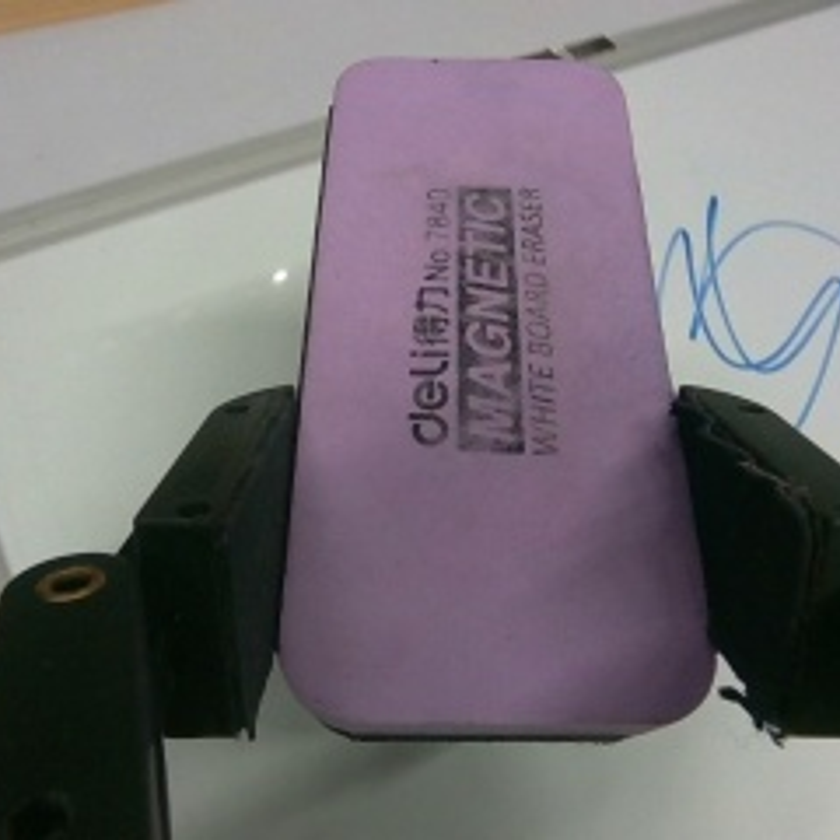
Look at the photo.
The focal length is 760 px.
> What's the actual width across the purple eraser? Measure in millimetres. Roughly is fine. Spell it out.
forty-six millimetres
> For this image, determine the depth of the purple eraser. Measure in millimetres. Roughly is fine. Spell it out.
eighty-five millimetres
